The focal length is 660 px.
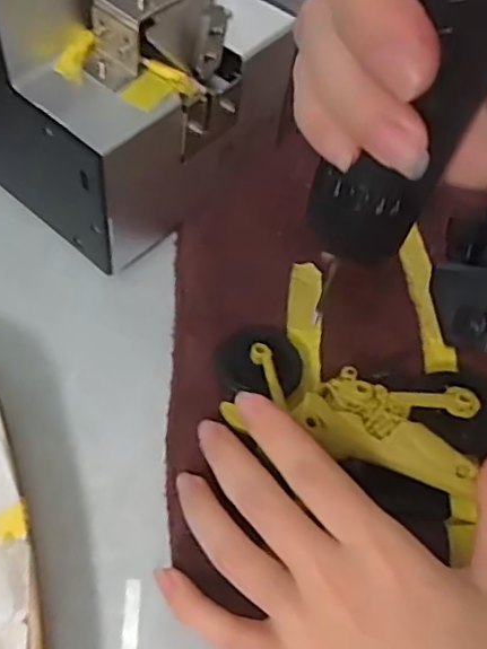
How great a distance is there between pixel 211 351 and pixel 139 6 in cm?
14.4

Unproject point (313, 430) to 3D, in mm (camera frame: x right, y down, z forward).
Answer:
(26, 42, 264)

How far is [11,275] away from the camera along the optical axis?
0.32 m

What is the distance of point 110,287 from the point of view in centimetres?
31.6

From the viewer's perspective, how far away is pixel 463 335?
0.25m

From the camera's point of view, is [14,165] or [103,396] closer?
[103,396]

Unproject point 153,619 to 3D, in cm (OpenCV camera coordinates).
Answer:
(-3.5, 11.2, 24.1)

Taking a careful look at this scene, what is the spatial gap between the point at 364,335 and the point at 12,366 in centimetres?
16.2

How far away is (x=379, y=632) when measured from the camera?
0.21 meters

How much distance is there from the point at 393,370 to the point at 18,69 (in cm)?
20.5

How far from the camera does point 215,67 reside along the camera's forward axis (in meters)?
0.30

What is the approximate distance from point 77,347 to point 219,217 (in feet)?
0.33

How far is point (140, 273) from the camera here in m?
0.32

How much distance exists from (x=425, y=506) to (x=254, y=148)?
184 mm

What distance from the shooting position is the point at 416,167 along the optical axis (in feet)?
0.57

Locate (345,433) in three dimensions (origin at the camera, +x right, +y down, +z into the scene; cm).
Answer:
(3.9, 4.4, 26.8)

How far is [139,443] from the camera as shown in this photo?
27.9cm

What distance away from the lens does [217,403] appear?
0.923ft

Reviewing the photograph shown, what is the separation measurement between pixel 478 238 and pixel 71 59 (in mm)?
178
